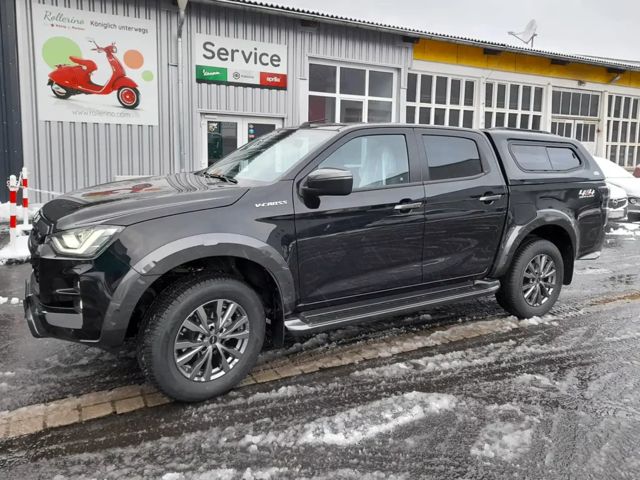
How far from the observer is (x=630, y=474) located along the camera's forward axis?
2.62 meters

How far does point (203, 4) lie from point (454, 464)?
1115 cm

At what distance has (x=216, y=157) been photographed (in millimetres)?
12351

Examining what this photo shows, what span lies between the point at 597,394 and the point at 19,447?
3.50 m

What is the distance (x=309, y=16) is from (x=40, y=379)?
1047 centimetres

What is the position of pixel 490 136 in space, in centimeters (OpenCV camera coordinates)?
(157, -95, 481)

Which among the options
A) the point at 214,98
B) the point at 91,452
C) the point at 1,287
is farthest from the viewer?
the point at 214,98

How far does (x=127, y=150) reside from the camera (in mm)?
11336

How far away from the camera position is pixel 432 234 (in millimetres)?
4184

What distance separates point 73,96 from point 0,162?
6.31ft

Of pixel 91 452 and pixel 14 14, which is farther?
pixel 14 14

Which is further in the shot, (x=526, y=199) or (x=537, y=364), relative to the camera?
(x=526, y=199)

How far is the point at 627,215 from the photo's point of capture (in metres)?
11.5

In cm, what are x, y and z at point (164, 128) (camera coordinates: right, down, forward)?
(-345, -247, 1159)

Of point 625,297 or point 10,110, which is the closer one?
point 625,297

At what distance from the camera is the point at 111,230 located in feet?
9.80

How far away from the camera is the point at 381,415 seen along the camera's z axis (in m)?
3.14

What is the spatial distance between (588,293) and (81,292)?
215 inches

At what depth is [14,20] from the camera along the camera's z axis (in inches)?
393

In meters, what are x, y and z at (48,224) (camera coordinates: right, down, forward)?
(-1.67, -0.09, 3.22)

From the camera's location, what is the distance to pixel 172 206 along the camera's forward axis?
317 centimetres

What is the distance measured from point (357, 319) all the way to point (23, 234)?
21.5 feet

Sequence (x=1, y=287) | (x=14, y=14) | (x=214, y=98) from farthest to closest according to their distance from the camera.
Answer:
(x=214, y=98) → (x=14, y=14) → (x=1, y=287)
